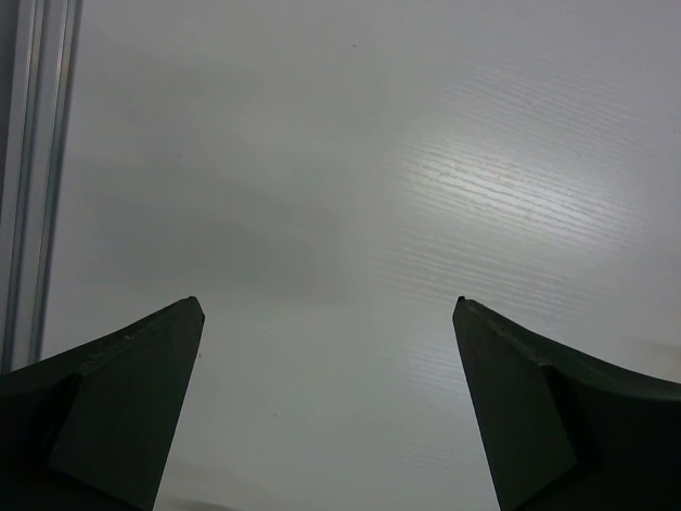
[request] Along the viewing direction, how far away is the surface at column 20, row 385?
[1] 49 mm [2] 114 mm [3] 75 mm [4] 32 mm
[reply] 3
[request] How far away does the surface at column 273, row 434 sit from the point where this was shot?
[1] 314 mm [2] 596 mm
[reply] 1
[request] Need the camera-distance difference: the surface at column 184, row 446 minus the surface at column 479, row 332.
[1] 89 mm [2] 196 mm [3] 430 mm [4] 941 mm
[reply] 2
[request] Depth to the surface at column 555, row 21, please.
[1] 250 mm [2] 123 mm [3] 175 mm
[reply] 1
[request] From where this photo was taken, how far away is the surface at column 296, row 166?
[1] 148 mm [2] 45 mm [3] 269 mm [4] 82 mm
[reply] 3
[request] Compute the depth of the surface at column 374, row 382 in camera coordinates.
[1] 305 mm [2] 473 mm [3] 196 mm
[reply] 1
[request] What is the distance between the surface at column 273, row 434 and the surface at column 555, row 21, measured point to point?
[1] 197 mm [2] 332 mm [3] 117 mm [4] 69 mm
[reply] 2
